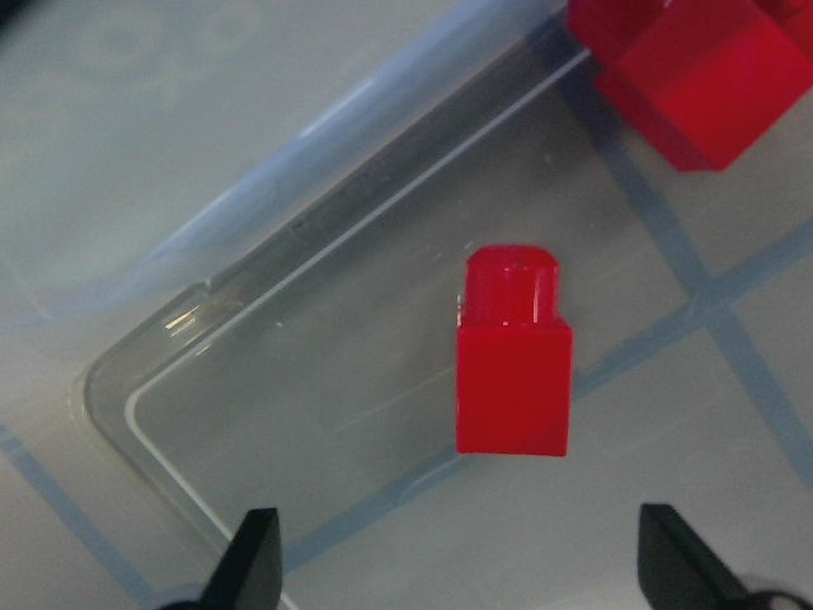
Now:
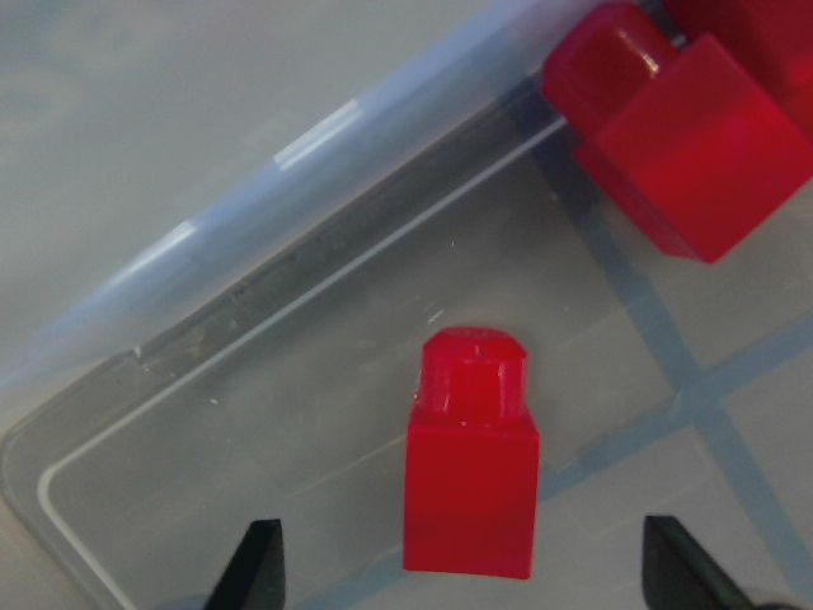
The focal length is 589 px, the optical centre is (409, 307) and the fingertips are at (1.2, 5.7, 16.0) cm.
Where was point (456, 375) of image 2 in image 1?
[497, 283]
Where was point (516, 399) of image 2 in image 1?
[549, 304]
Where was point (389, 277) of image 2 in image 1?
[431, 206]
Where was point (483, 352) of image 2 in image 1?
[520, 262]
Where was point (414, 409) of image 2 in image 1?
[462, 315]
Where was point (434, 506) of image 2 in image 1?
[482, 395]
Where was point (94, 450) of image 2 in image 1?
[173, 374]
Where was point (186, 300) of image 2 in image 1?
[253, 233]
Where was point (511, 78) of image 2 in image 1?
[537, 16]
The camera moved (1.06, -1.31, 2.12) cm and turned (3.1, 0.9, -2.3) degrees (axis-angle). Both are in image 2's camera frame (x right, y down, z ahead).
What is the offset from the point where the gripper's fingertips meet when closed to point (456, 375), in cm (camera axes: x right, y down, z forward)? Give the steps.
Same point in image 1: (497, 283)
Lens distortion: small
Without the rotation = (497, 283) rotated by (-3.1, -0.9, 2.3) degrees = (488, 318)
Parallax in y = 318 - 375 = -57 px
Pixels from centre = 318 - 307 = 11 px
Depth = (focal length × move down - pixels from centre × move ahead) / parallax = (589 × (-1.31) - 11 × 2.12) / (-57) = (-771.59 - 23.32) / (-57) = -794.91 / (-57) = 13.9 cm
Right of the camera = (x - centre x) × depth / focal length = (456 - 409) × 13.9 / 589 = 1.1 cm
Down from the camera = (y - centre y) × depth / focal length = (375 - 307) × 13.9 / 589 = 1.6 cm
From the fingertips = (right, down, depth) - fingertips = (1.1, 1.6, 13.9) - (1.2, 5.7, 16.0) = (-0.1, -4.1, -2.1) cm
Between the fingers? no
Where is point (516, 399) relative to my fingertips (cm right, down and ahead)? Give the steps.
Same point in image 1: (549, 304)
Lens distortion: small
Without the rotation = (549, 304) rotated by (-3.1, -0.9, 2.3) degrees = (539, 341)
Parallax in y = 341 - 399 = -58 px
Pixels from centre = 341 - 307 = 34 px
Depth = (focal length × move down - pixels from centre × move ahead) / parallax = (589 × (-1.31) - 34 × 2.12) / (-58) = (-771.59 - 72.08) / (-58) = -843.67 / (-58) = 14.5 cm
Right of the camera = (x - centre x) × depth / focal length = (516 - 409) × 14.5 / 589 = 2.6 cm
Down from the camera = (y - centre y) × depth / focal length = (399 - 307) × 14.5 / 589 = 2.3 cm
From the fingertips = (right, down, depth) - fingertips = (2.6, 2.3, 14.5) - (1.2, 5.7, 16.0) = (1.4, -3.4, -1.5) cm
Between the fingers? no
